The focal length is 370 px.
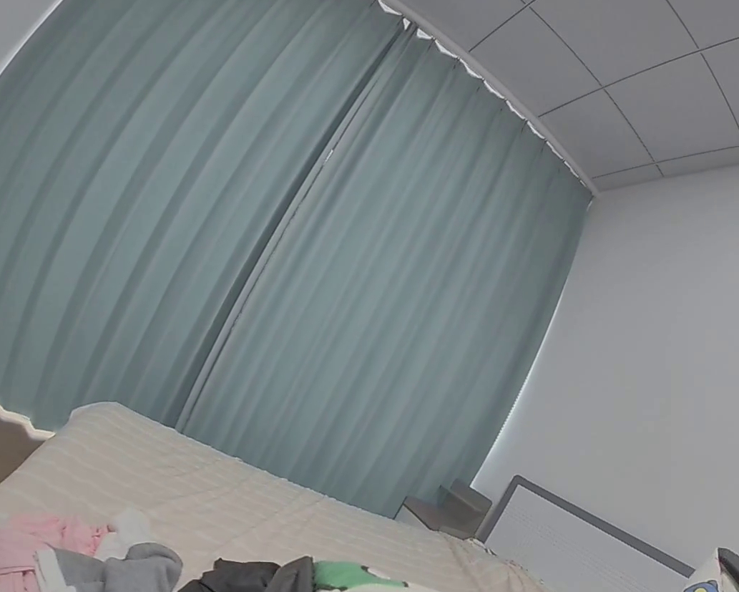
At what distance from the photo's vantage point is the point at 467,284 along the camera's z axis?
2101mm

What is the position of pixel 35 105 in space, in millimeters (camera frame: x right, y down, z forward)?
(-1461, -976, 1236)

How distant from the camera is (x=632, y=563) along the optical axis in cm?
109.2

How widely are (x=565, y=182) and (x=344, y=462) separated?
2356 millimetres

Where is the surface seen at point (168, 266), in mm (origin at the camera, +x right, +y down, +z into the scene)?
(-866, -156, 1487)

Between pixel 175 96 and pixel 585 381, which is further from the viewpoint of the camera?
pixel 585 381

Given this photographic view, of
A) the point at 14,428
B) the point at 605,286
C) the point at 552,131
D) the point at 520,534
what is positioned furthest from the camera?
the point at 552,131

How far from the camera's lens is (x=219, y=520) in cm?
75.4

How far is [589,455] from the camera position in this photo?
1604mm

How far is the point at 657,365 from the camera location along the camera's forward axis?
158.6 cm

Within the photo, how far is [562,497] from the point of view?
5.165ft

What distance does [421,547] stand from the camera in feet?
4.23

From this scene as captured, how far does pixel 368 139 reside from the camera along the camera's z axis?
74.55 inches

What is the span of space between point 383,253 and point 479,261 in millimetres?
607

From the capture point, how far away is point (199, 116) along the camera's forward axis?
61.32 inches

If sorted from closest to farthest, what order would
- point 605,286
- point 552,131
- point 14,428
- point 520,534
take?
point 14,428 < point 520,534 < point 605,286 < point 552,131

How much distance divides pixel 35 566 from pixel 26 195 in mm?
1667

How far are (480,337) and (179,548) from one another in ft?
6.20

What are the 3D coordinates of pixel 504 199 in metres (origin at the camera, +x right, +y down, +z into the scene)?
(0.821, -0.600, 2.247)

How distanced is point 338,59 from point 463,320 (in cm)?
154.9

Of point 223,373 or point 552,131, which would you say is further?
point 552,131

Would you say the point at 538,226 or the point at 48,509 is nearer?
the point at 48,509

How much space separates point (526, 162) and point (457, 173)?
0.60 meters
